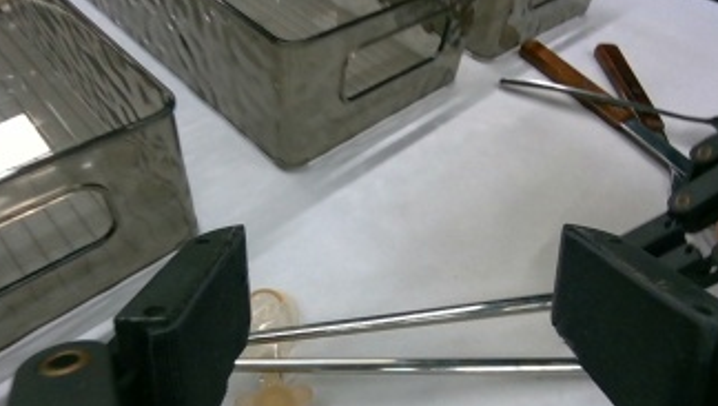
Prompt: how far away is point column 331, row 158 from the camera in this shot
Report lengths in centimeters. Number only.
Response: 27.2

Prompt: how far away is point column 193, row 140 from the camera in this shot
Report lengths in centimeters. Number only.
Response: 27.2

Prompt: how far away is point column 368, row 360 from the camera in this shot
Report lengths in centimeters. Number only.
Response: 18.9

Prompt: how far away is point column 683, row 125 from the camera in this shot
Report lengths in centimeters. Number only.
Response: 32.5

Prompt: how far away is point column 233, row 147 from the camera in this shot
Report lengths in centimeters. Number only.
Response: 27.1

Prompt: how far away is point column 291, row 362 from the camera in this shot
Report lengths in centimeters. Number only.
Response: 18.2

